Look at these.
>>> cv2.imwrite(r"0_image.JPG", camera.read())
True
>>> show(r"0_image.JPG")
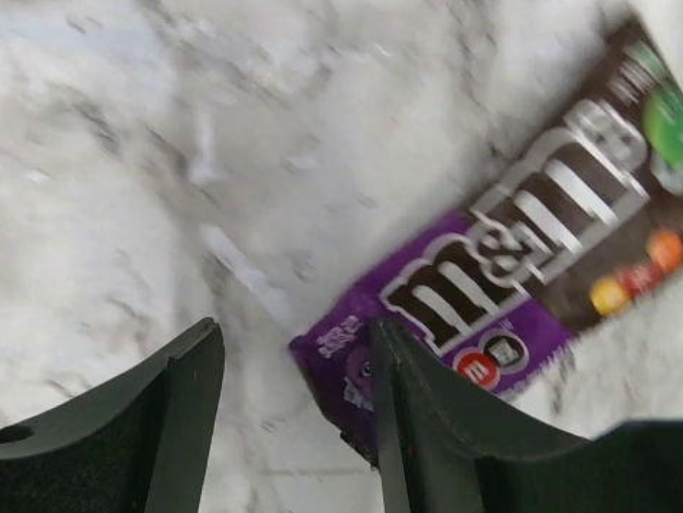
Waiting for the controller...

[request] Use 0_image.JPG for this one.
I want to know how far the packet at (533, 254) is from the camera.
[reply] approximately 5.2 inches
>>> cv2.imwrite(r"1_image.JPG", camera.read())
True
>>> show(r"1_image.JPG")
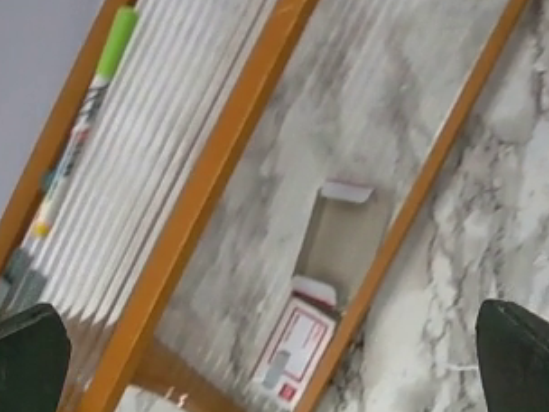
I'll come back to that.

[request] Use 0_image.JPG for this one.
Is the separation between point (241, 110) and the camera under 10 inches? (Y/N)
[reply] Y
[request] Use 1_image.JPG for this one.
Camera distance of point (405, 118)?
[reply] approximately 18.9 inches
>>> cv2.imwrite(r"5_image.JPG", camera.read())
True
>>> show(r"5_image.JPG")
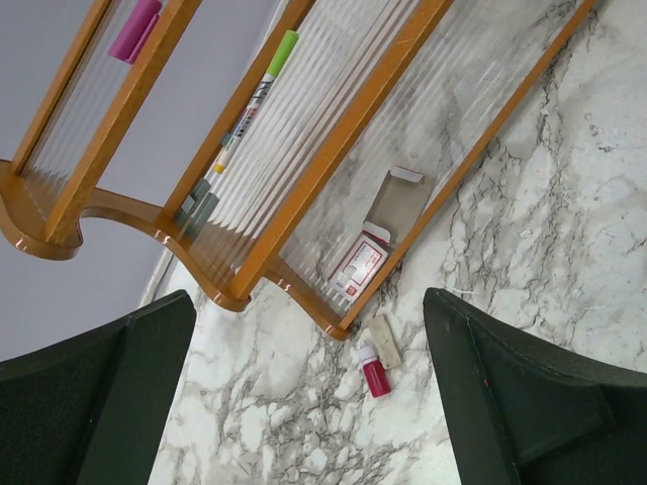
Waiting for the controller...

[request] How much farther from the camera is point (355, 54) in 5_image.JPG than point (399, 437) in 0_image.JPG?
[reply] 8.9 inches
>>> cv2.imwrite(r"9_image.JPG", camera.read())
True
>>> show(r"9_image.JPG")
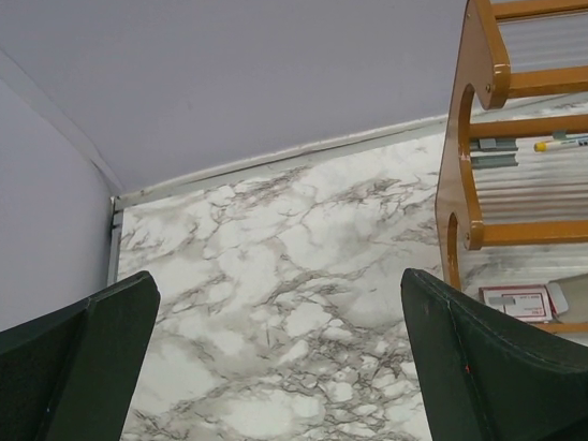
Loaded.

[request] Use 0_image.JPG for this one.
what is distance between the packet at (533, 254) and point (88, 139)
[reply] approximately 4.5 inches
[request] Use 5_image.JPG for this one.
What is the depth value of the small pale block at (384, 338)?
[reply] approximately 16.3 inches
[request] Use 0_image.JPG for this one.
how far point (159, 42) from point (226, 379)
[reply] approximately 3.7 inches
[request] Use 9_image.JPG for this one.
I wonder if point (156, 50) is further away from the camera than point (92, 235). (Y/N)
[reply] N
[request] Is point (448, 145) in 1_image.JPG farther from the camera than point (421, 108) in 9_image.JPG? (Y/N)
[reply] N
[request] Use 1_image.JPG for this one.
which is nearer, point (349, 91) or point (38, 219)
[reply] point (38, 219)
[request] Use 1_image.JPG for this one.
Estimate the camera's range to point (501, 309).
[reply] approximately 5.3 inches
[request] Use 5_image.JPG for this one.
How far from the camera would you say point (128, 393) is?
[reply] approximately 3.9 inches
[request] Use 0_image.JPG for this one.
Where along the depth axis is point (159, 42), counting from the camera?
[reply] approximately 5.4 inches
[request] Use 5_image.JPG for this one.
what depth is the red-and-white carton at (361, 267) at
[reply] approximately 16.9 inches
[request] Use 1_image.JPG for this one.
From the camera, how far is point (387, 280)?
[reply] approximately 18.2 inches
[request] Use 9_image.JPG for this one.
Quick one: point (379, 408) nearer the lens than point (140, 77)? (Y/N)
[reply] Y
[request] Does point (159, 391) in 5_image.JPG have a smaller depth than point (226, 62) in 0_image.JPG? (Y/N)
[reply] Y
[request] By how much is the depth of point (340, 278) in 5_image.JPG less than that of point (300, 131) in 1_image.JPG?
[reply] 3.5 inches
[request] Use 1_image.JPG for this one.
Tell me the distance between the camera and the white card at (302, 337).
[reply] approximately 18.2 inches
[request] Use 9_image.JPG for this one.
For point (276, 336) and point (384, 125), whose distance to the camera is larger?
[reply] point (384, 125)
